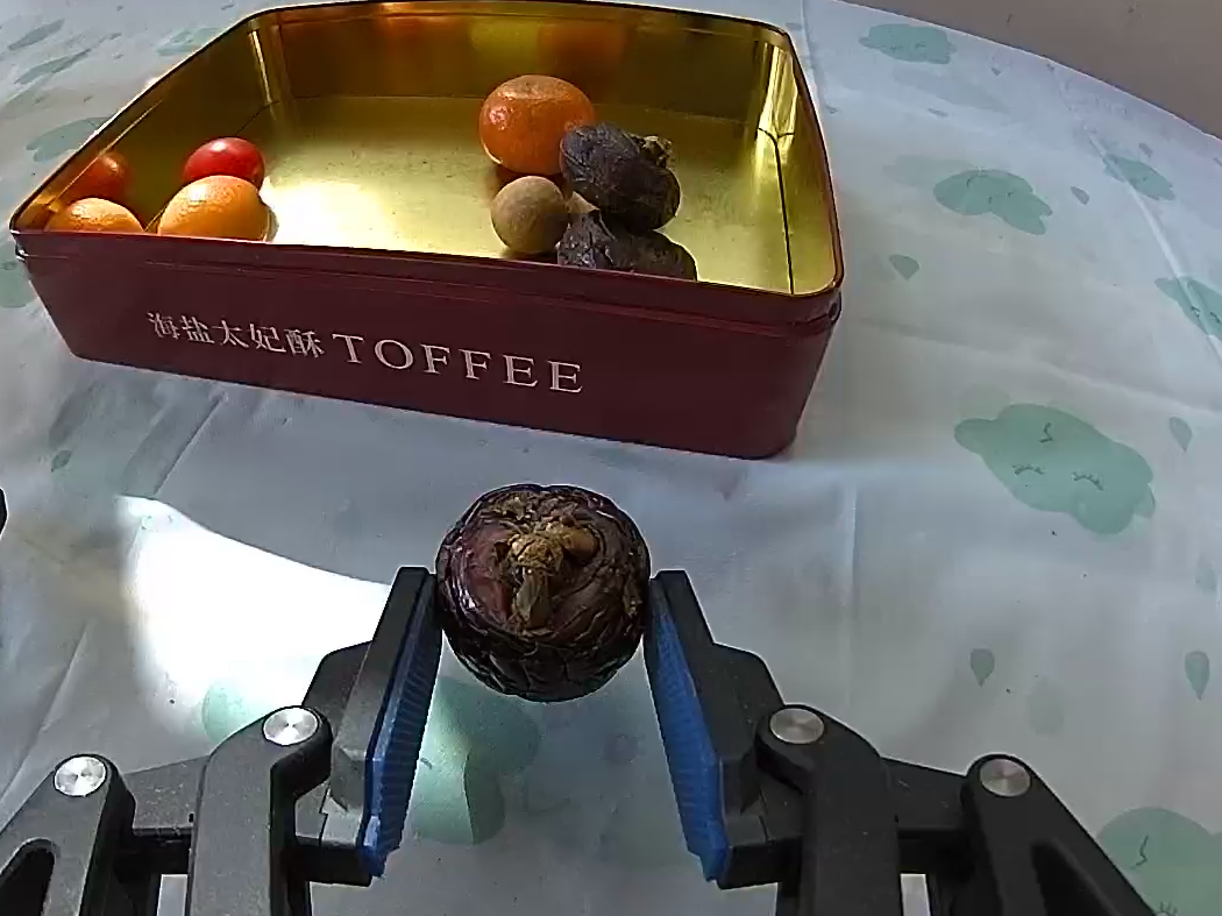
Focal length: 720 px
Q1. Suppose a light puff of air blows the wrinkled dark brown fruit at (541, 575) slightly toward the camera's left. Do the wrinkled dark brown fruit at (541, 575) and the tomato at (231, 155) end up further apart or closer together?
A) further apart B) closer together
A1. B

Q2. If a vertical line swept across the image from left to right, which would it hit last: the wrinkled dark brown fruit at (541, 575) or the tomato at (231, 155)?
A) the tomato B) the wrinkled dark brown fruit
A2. B

